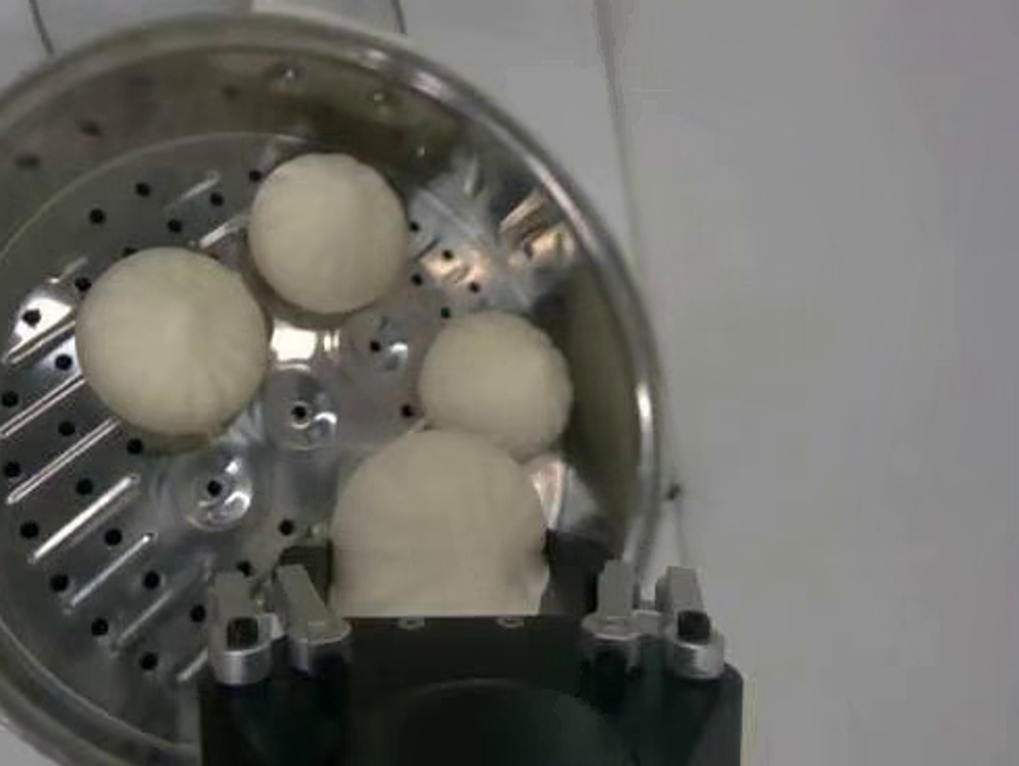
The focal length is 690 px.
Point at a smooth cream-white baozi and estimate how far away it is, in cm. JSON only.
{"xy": [169, 323], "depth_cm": 25.3}
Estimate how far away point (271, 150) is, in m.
0.34
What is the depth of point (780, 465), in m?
0.48
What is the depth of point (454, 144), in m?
0.33
